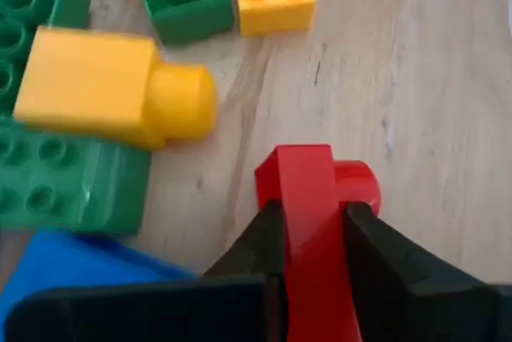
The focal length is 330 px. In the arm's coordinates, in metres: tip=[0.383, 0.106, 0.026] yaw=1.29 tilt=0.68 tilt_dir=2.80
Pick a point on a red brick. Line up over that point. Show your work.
Red brick: at (313, 192)
Spot straight below the gripper: (319, 214)
Gap right in the image ~ -0.003 m
Gap up in the image ~ 0.003 m
Image right, in the arm's axes = (cos(yaw), sin(yaw)) = (cos(1.29), sin(1.29)) = (0.277, 0.961)
Image up, in the arm's axes = (-sin(yaw), cos(yaw)) = (-0.961, 0.277)
Move = gap right * image right + gap up * image up = -0.003 * (0.277, 0.961) + 0.003 * (-0.961, 0.277) = (-0.004, -0.002) m
Goal = tip + move = (0.383, 0.106) + (-0.004, -0.002) = (0.379, 0.104) m
Distance to move = sqrt((-0.004)**2 + (-0.002)**2) = 0.004 m
Lined up before moving (within 0.02 m)? 0.004 < 0.02, so yes
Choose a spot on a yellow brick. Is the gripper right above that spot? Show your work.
Yellow brick: at (112, 99)
Spot straight below the gripper: (319, 214)
Gap right in the image ~ -0.065 m
Gap up in the image ~ 0.031 m
Image right, in the arm's axes = (cos(yaw), sin(yaw)) = (cos(1.29), sin(1.29)) = (0.277, 0.961)
Image up, in the arm's axes = (-sin(yaw), cos(yaw)) = (-0.961, 0.277)
Move = gap right * image right + gap up * image up = -0.065 * (0.277, 0.961) + 0.031 * (-0.961, 0.277) = (-0.048, -0.054) m
Goal = tip + move = (0.383, 0.106) + (-0.048, -0.054) = (0.335, 0.052) m
Distance to move = sqrt((-0.048)**2 + (-0.054)**2) = 0.072 m
Lined up (within 0.02 m)? 0.072 >= 0.02, so no
